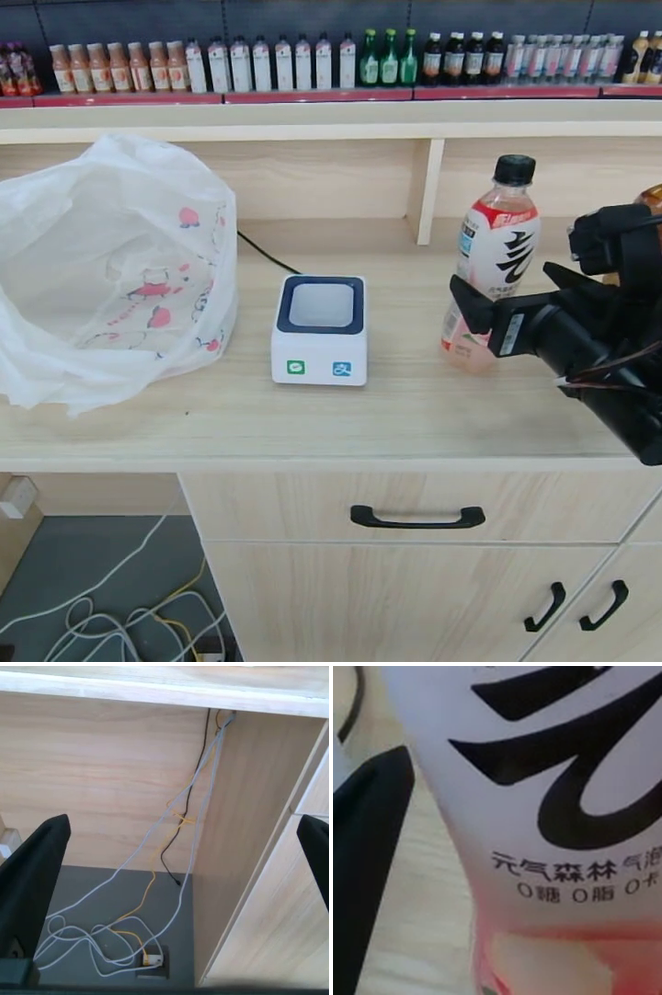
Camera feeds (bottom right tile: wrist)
Say the depth of the pink bottle at 572,734. Give it in centimeters. Reply in plain English.
I'd estimate 7.5 cm.
Say the depth of point 405,866. Give it in centimeters. Reply in plain English.
I'd estimate 25.7 cm.
Say the depth of point 603,736. Give it in centimeters. Reply in plain English.
I'd estimate 7.5 cm.
Say the depth of point 509,928. Give it in centimeters. Reply in plain English.
I'd estimate 12.0 cm.
Say the depth of point 361,887. Give it in centimeters. Reply in plain English.
I'd estimate 10.0 cm.
Say the depth of point 450,713. Give it in centimeters. Reply in plain English.
I'd estimate 7.9 cm.
Give me the range from the camera to point 446,691. Give it in centimeters. Reply in plain English.
The depth is 7.7 cm.
Report the point-to-point distance between the pink bottle at 572,734 and point 509,928. Give it in centimeters. Reply in plain English.
They're about 5.6 cm apart.
